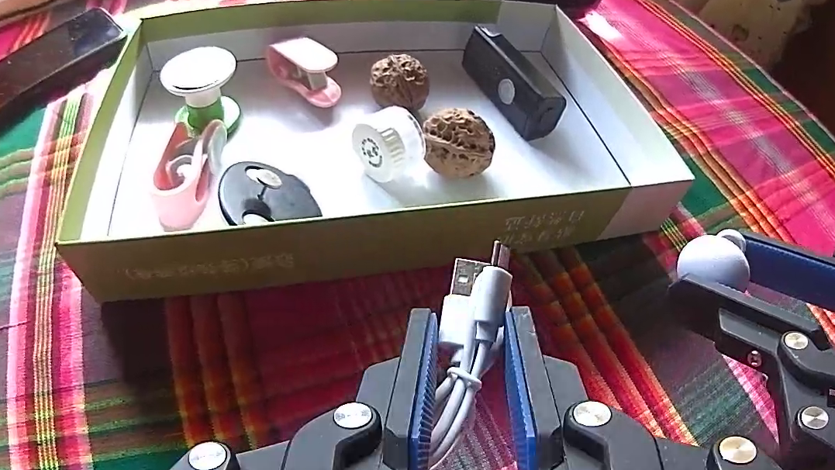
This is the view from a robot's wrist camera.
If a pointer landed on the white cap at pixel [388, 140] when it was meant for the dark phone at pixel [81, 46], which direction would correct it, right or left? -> left
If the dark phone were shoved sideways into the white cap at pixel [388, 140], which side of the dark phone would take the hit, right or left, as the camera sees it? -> right
